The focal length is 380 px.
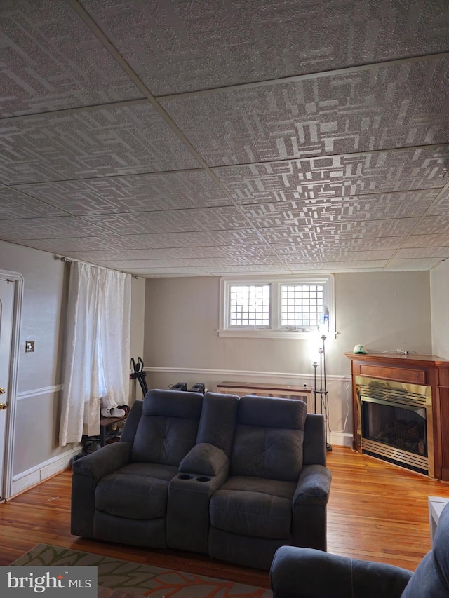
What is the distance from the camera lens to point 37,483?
397 cm

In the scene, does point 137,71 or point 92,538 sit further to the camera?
point 92,538

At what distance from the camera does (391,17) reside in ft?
3.03

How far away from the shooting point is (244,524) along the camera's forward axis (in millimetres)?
2592

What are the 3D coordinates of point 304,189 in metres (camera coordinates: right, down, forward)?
(0.45, -0.61, 2.13)

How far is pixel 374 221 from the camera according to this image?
2766 millimetres

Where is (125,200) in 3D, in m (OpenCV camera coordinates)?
(-0.61, -0.61, 2.37)

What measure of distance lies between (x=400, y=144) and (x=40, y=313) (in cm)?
374

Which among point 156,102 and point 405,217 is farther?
point 405,217

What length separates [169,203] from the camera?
7.92ft

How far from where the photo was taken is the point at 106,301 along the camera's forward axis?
5074 millimetres

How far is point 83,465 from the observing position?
2.98 m

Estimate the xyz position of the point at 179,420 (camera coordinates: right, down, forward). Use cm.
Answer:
(-41, 112, 354)

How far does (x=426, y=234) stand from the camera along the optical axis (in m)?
3.16

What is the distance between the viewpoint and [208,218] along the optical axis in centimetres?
274

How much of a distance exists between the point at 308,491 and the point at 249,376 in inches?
129

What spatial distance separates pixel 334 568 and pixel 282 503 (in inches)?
36.5

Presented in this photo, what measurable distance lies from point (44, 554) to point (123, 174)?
2.66 metres

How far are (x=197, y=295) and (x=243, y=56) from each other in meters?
5.15

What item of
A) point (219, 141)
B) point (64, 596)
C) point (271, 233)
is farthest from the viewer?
point (271, 233)

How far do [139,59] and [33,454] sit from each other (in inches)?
160

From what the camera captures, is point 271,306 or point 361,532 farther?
point 271,306

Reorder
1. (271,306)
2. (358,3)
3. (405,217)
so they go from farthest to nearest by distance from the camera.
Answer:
1. (271,306)
2. (405,217)
3. (358,3)
